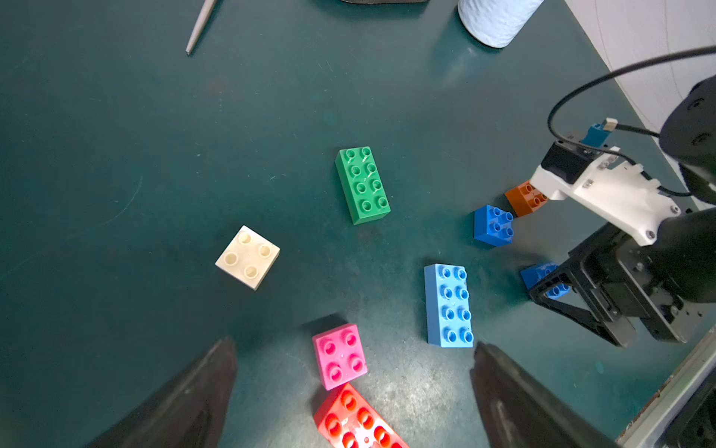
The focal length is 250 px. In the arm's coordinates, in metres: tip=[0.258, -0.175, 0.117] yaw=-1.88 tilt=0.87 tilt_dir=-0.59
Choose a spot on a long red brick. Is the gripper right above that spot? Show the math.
Long red brick: at (356, 421)
Spot straight below the gripper: (316, 341)
Error right in the image ≈ 0.030 m
Error up in the image ≈ -0.046 m
Image right, in the arm's axes = (cos(yaw), sin(yaw)) = (cos(-1.88), sin(-1.88)) = (-0.304, -0.953)
Image up, in the arm's axes = (-sin(yaw), cos(yaw)) = (0.953, -0.304)
Move = error right × image right + error up × image up = 0.030 × (-0.304, -0.953) + (-0.046) × (0.953, -0.304) = (-0.053, -0.015) m
Goal = tip + move = (0.258, -0.175) + (-0.053, -0.015) = (0.205, -0.190) m
Distance to move = √((-0.053)² + (-0.015)²) = 0.055 m
Lined up (within 0.02 m)? 0.055 ≥ 0.02, so no
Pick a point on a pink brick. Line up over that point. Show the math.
Pink brick: at (339, 355)
Spot straight below the gripper: (316, 341)
Error right in the image ≈ 0.017 m
Error up in the image ≈ -0.008 m
Image right, in the arm's axes = (cos(yaw), sin(yaw)) = (cos(-1.88), sin(-1.88)) = (-0.304, -0.953)
Image up, in the arm's axes = (-sin(yaw), cos(yaw)) = (0.953, -0.304)
Move = error right × image right + error up × image up = 0.017 × (-0.304, -0.953) + (-0.008) × (0.953, -0.304) = (-0.013, -0.014) m
Goal = tip + move = (0.258, -0.175) + (-0.013, -0.014) = (0.245, -0.189) m
Distance to move = √((-0.013)² + (-0.014)²) = 0.019 m
Lined up before moving (within 0.02 m)? 0.019 < 0.02, so yes
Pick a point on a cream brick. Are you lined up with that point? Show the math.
Cream brick: at (247, 257)
Spot straight below the gripper: (316, 341)
Error right in the image ≈ -0.051 m
Error up in the image ≈ 0.053 m
Image right, in the arm's axes = (cos(yaw), sin(yaw)) = (cos(-1.88), sin(-1.88)) = (-0.304, -0.953)
Image up, in the arm's axes = (-sin(yaw), cos(yaw)) = (0.953, -0.304)
Move = error right × image right + error up × image up = -0.051 × (-0.304, -0.953) + 0.053 × (0.953, -0.304) = (0.066, 0.032) m
Goal = tip + move = (0.258, -0.175) + (0.066, 0.032) = (0.324, -0.143) m
Distance to move = √(0.066² + 0.032²) = 0.073 m
Lined up (within 0.02 m)? 0.073 ≥ 0.02, so no
